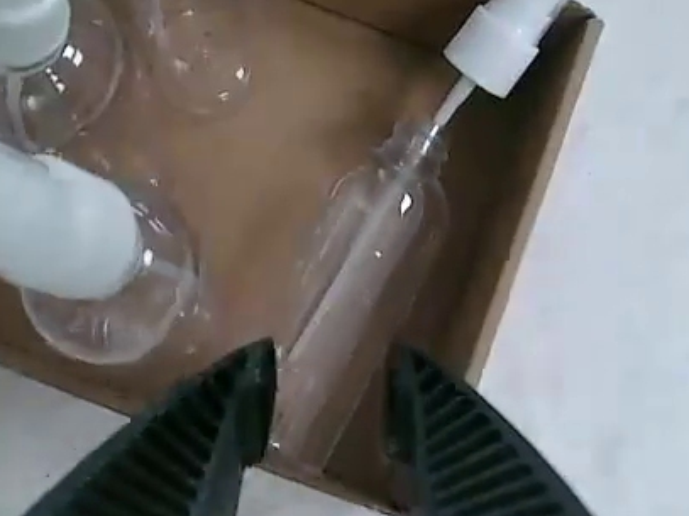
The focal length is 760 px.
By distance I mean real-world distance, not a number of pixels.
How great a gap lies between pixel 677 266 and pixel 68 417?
219mm

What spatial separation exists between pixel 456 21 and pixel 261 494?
0.568ft

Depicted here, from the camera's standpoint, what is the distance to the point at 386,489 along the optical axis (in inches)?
9.51

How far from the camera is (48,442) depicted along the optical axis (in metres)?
0.245

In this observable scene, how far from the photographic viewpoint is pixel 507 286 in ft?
0.680

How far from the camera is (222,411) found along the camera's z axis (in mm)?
121

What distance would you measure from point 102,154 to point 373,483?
0.144 metres

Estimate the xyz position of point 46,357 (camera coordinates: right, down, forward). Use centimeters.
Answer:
(-9.7, 3.3, 24.7)

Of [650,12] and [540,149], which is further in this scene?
[650,12]

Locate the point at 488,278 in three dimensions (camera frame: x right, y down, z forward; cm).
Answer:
(4.2, 0.6, 22.4)

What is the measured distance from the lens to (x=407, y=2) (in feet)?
0.878

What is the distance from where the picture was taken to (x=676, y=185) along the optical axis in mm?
288

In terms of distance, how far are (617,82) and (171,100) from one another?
0.168m

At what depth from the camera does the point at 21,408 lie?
0.247 metres

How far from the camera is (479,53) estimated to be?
0.762 feet

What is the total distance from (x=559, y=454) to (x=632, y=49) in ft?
0.521

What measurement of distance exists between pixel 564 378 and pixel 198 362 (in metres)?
0.125

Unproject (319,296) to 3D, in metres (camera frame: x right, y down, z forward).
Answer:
(-0.008, 0.013, 0.251)

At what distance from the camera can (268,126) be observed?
274 mm
